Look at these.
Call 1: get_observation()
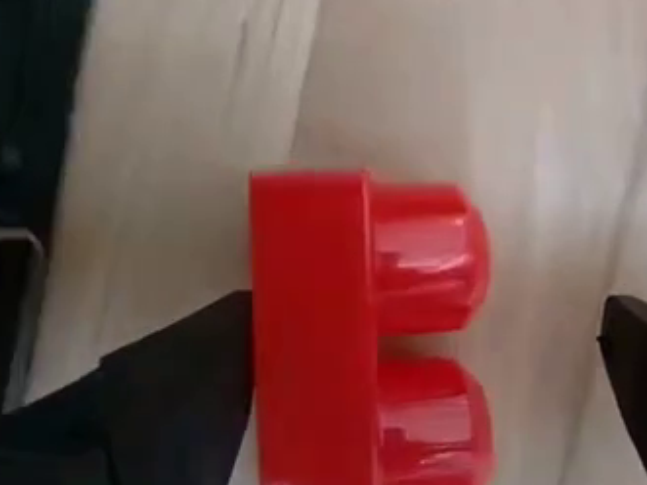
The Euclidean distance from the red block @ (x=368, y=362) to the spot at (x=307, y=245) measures 1.8 cm.
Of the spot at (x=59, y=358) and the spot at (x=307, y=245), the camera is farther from the spot at (x=59, y=358).
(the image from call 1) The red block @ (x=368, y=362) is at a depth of 8.5 cm.
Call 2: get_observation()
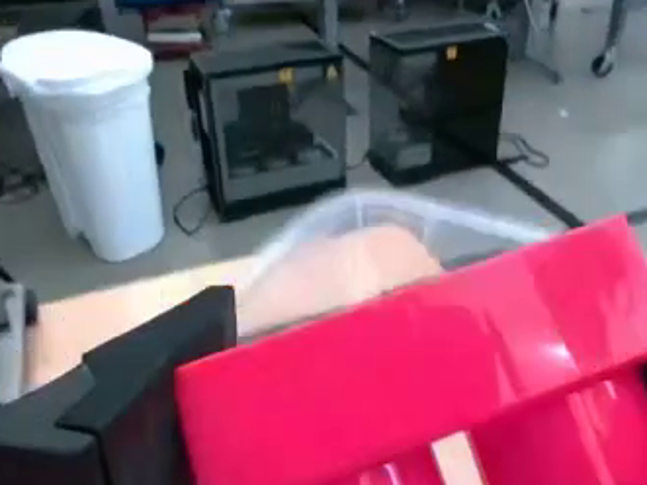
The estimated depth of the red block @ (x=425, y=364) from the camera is 8.0 cm.
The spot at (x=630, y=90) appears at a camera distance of 303.0 cm.
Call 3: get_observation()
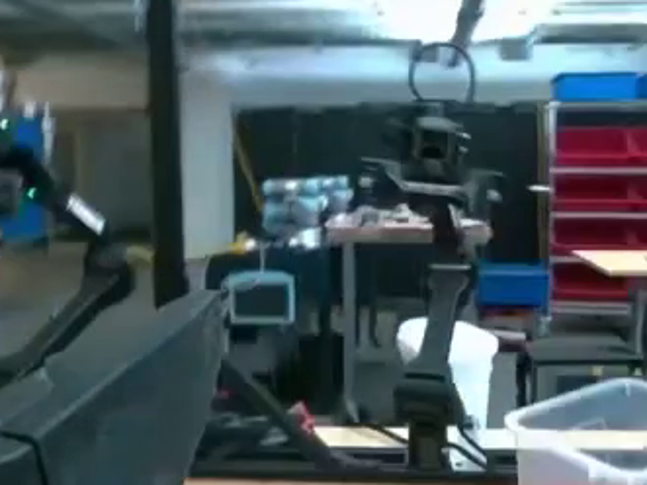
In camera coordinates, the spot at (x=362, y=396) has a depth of 311.3 cm.
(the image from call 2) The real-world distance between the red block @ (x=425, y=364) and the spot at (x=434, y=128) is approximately 228.4 cm.
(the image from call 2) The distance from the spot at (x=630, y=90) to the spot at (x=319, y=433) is 343.9 cm.
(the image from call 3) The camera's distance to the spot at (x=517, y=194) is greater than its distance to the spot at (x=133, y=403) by 478.9 cm.
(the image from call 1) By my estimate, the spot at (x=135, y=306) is 13.0 cm from the camera.
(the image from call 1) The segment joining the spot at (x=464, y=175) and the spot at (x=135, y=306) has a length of 7.0 cm.
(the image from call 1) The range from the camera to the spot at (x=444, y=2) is 12.0 cm.
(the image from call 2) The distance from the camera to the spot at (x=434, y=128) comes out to 228.4 cm.
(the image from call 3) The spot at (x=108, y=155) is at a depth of 464.9 cm.
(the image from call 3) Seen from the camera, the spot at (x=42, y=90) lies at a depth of 467.8 cm.
